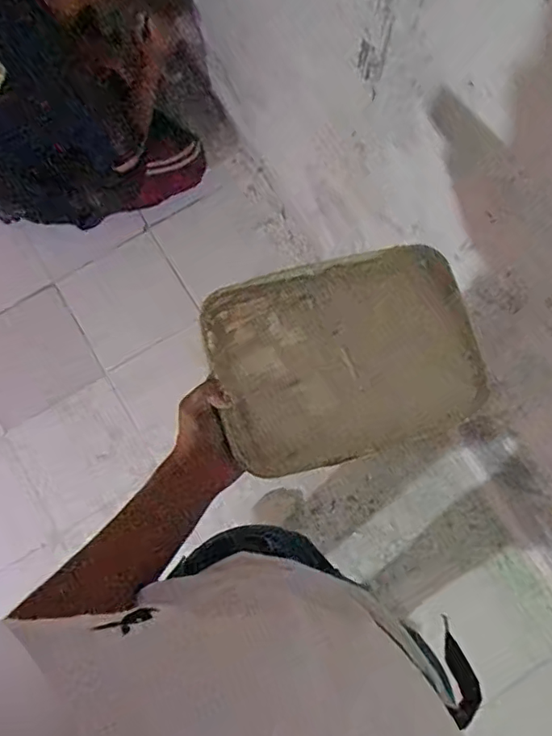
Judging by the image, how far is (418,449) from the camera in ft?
4.460

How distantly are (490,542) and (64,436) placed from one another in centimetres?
108.8

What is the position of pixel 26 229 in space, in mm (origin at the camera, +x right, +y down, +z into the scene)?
(-575, -319, 1301)

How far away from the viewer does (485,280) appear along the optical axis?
83.2 cm

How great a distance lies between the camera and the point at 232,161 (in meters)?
1.409

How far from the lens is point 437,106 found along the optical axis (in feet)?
2.386

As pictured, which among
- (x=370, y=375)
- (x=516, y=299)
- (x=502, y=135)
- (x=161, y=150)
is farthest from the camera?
(x=161, y=150)

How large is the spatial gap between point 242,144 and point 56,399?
32.03 inches

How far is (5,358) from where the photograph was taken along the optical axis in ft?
4.696

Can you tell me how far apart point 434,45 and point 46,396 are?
1.170m

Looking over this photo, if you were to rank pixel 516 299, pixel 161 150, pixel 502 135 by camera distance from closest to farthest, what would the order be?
pixel 502 135
pixel 516 299
pixel 161 150

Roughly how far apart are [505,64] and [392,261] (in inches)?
9.40

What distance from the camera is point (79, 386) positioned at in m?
1.449

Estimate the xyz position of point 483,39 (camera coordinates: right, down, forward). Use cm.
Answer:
(21.9, -34.6, 59.6)

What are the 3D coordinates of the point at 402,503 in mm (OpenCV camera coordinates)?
(308, 330, 1378)

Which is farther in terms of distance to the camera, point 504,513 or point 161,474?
point 504,513

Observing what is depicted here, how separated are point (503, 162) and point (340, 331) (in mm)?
304

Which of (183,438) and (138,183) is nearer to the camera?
(183,438)

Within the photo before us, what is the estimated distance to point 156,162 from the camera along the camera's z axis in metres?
1.286

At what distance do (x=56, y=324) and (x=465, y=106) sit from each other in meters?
1.075

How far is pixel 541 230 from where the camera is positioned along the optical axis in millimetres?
681

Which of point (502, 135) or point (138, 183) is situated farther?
point (138, 183)

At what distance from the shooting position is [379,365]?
1.927ft
